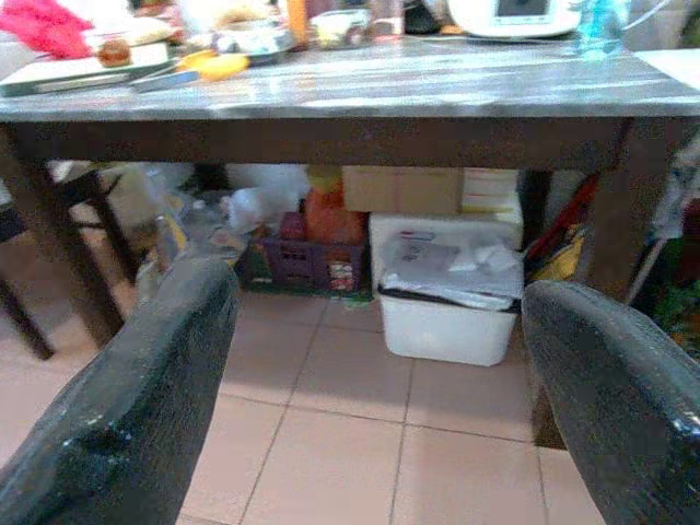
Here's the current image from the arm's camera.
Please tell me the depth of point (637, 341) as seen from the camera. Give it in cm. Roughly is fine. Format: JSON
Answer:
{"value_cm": 7}
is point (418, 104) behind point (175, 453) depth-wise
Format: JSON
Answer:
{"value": true}
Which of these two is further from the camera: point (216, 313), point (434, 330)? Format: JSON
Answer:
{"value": "point (434, 330)"}
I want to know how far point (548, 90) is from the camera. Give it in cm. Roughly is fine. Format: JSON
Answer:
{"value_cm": 55}
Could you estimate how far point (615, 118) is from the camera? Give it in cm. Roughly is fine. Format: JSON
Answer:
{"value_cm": 53}
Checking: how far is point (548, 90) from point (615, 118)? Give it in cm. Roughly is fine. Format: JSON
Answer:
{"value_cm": 8}
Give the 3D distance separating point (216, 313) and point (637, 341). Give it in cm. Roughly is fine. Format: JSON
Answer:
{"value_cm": 7}
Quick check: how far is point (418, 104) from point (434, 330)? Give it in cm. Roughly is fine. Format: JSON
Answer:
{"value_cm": 63}
